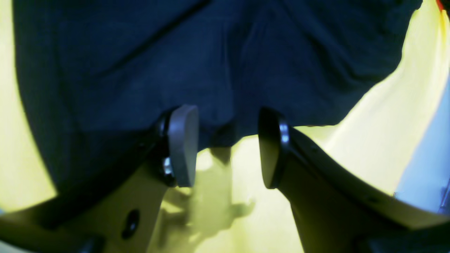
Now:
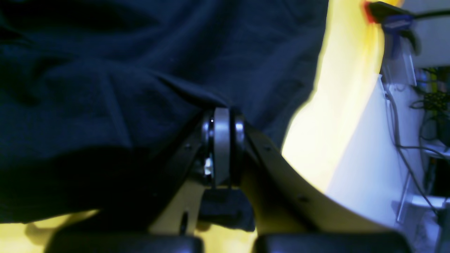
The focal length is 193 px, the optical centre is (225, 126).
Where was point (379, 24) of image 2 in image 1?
out of view
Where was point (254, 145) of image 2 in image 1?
on the gripper
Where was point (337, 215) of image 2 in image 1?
on the gripper
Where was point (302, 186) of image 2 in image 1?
on the gripper
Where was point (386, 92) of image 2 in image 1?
out of view
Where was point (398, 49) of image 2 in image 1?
out of view
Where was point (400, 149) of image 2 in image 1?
out of view
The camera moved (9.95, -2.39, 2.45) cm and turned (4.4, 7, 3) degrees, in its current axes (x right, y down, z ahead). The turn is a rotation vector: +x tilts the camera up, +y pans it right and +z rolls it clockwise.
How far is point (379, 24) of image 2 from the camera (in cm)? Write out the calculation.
Same point in image 1: out of view, so can't triangulate
Depth by eye ≈ 44.5 cm
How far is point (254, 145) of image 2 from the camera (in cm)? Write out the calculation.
Same point in image 1: it moves with the camera, so can't triangulate
Depth by eye ≈ 8.6 cm
